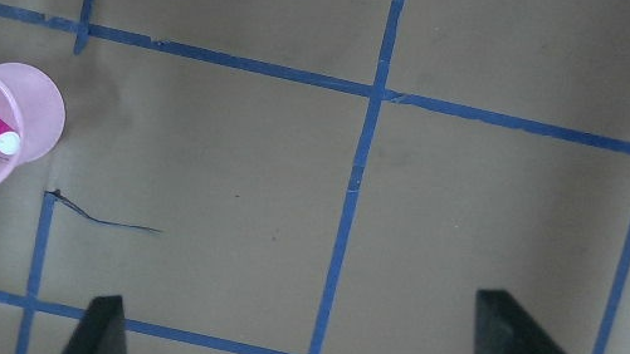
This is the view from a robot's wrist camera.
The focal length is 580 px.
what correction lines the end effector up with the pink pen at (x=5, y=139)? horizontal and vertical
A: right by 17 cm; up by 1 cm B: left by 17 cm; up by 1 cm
B
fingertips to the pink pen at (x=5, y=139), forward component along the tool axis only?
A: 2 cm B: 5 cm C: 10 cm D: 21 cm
D
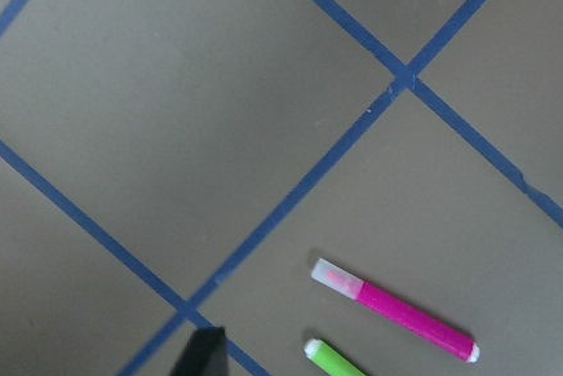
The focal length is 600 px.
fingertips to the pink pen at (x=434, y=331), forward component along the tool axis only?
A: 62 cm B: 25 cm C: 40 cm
B
